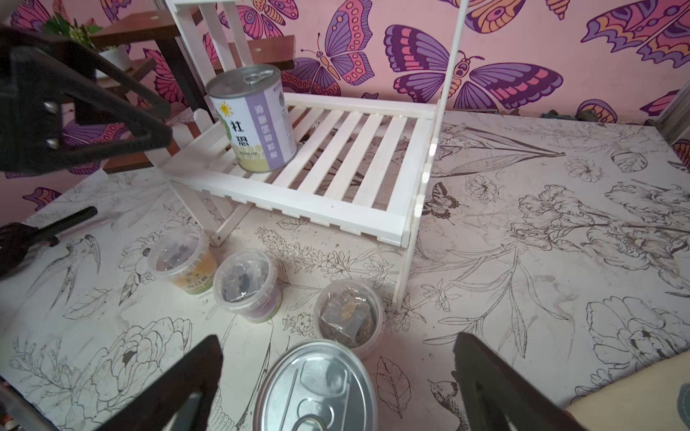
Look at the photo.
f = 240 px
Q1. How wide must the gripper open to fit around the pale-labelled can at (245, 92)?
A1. 6.4 centimetres

